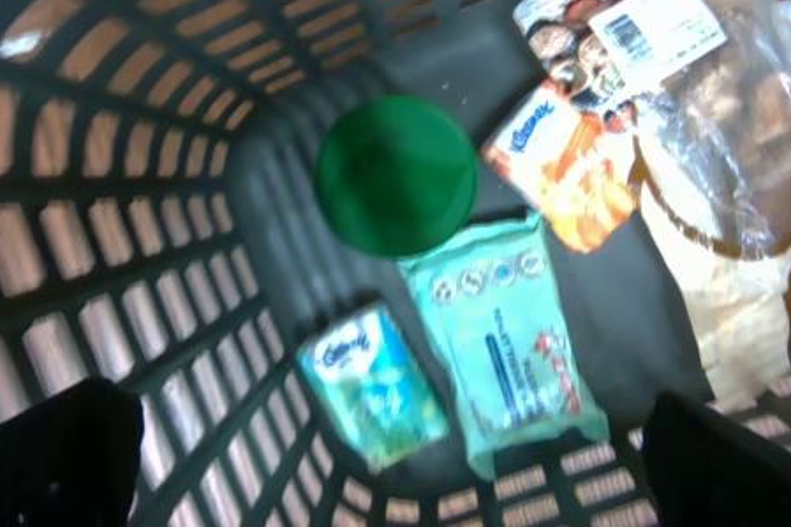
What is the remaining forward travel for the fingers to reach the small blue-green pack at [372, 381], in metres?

About 0.151 metres

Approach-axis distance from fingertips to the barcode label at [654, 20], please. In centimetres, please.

About 19.5 centimetres

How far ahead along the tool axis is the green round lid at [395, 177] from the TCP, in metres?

About 0.138 metres

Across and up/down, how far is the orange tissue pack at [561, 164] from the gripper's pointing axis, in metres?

Right: 0.083 metres; down: 0.028 metres

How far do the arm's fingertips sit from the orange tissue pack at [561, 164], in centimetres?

About 20.4 centimetres

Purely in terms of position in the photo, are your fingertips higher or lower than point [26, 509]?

Higher

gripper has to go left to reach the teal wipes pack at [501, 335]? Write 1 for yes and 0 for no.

0

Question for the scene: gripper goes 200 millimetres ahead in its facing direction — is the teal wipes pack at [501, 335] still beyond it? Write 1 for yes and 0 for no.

0

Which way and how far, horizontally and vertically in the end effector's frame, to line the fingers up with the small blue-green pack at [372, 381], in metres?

Left: 0.007 metres; down: 0.132 metres

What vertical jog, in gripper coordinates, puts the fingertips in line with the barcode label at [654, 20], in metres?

Up: 0.037 metres

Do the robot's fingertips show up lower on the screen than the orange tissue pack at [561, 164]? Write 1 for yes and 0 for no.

1

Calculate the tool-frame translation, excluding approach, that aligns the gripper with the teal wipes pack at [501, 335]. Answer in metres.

Right: 0.057 metres; down: 0.109 metres

